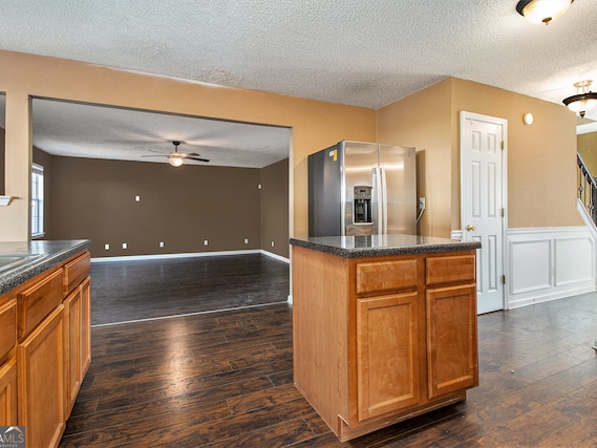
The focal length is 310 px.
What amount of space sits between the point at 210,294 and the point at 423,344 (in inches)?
129

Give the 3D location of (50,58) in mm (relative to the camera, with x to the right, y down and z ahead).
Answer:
(-2229, -1492, 2760)

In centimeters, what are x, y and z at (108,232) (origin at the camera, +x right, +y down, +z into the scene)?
(-456, 20, 738)

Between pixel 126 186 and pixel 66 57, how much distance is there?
17.2 feet

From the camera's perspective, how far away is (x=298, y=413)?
5.50 ft

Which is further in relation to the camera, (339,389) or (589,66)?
(589,66)

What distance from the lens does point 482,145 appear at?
3319 millimetres

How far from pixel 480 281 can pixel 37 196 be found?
26.2 feet

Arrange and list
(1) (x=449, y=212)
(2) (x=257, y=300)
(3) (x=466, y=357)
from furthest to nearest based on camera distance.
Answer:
(2) (x=257, y=300), (1) (x=449, y=212), (3) (x=466, y=357)

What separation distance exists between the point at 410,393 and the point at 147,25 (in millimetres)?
2950

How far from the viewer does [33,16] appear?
2.17 metres

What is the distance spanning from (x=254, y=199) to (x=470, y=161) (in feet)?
20.8

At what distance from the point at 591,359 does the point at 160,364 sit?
317cm

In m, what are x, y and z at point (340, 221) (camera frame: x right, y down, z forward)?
(0.43, -0.02, 3.21)

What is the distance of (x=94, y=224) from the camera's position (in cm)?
727

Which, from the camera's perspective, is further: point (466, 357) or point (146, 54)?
point (146, 54)

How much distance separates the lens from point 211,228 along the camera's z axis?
835 cm

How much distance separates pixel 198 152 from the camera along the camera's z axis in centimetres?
665

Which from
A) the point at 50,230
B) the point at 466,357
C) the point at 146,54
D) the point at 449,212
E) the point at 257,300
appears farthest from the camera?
the point at 50,230

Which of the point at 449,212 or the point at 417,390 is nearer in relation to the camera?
the point at 417,390

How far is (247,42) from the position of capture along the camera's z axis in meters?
2.52

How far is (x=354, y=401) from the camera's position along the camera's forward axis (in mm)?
1420

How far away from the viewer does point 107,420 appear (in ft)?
5.26
